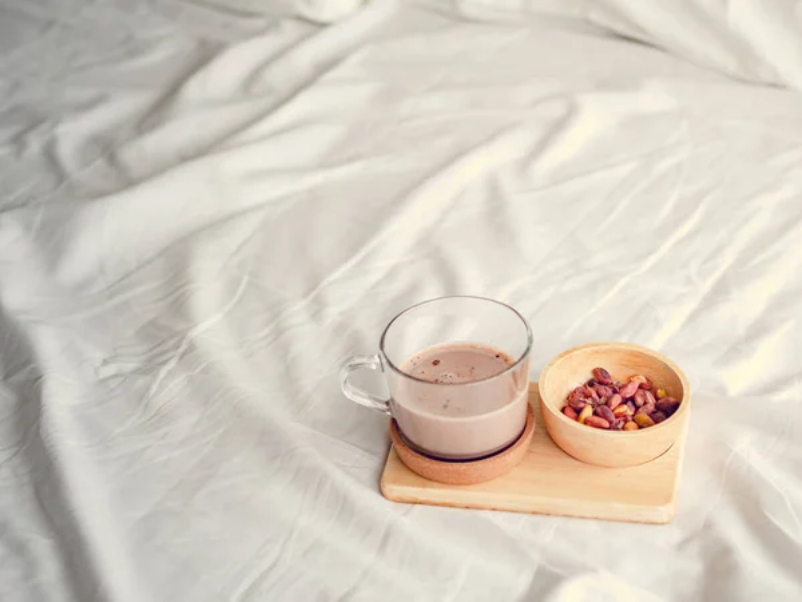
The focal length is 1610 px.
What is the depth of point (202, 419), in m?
1.140
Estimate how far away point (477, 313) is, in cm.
112.0
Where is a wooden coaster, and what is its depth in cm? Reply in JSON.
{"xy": [552, 484], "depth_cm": 103.3}
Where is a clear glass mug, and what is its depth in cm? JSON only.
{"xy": [464, 402], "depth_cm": 102.8}
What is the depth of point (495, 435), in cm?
103.6
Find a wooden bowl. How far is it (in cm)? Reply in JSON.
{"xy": [622, 371], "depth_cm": 109.4}
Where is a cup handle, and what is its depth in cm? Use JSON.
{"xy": [358, 392], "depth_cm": 107.8}
